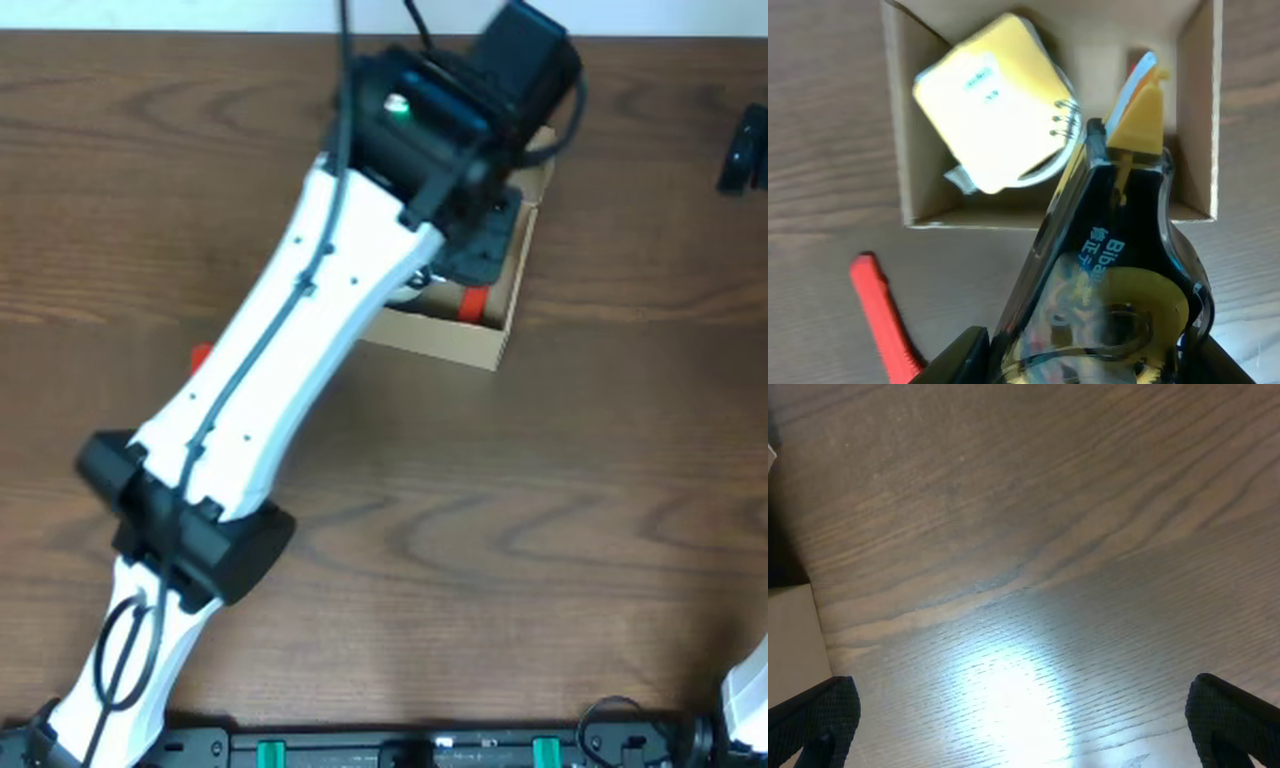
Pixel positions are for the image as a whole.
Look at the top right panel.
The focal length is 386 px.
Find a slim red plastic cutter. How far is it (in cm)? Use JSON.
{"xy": [879, 312], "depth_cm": 34.2}
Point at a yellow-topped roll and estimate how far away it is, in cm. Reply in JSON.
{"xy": [993, 95], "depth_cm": 21.9}
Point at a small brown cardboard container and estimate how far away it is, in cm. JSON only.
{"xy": [1203, 131], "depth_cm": 23.7}
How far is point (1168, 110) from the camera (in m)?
0.314
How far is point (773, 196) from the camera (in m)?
0.343
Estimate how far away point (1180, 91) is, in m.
0.297
